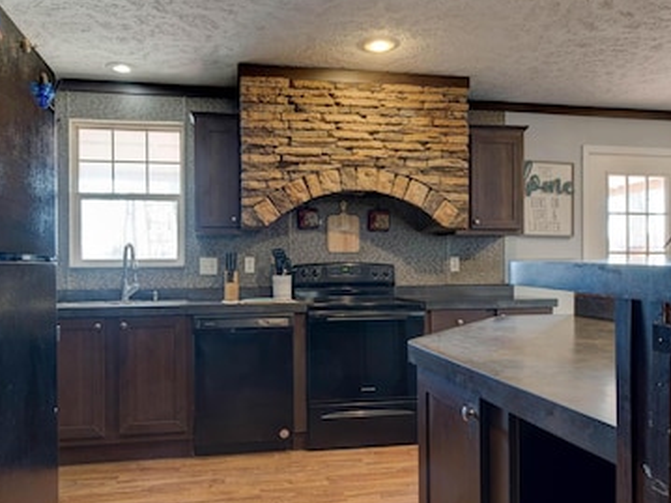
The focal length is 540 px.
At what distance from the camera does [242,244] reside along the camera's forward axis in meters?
4.12

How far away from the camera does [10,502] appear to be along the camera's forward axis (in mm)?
1127

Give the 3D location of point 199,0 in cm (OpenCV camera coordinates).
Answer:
(-70, -128, 278)

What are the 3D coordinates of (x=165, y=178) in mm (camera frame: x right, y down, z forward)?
(-1304, -551, 4108)

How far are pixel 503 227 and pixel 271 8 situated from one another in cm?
245

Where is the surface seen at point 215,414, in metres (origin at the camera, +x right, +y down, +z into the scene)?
(-0.76, 1.04, 3.35)

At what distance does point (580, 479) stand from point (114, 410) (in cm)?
292

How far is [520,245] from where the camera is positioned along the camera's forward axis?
4650 mm

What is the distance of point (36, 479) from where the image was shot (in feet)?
4.25

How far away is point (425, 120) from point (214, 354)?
87.6 inches

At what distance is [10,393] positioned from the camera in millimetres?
1147

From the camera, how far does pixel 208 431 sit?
3345 millimetres

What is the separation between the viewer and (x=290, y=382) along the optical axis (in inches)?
136

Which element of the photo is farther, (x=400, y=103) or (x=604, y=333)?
(x=400, y=103)

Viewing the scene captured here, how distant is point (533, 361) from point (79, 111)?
3.79m

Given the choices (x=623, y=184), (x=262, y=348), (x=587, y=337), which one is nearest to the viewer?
(x=587, y=337)

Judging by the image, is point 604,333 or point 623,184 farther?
point 623,184

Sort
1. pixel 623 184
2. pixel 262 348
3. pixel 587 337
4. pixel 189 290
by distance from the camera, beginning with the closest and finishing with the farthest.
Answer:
pixel 587 337
pixel 262 348
pixel 189 290
pixel 623 184

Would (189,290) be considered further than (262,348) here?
Yes

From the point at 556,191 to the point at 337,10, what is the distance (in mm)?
2750

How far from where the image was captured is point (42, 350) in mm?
1355

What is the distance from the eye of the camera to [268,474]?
10.1 ft

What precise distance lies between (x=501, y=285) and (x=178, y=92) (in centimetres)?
302
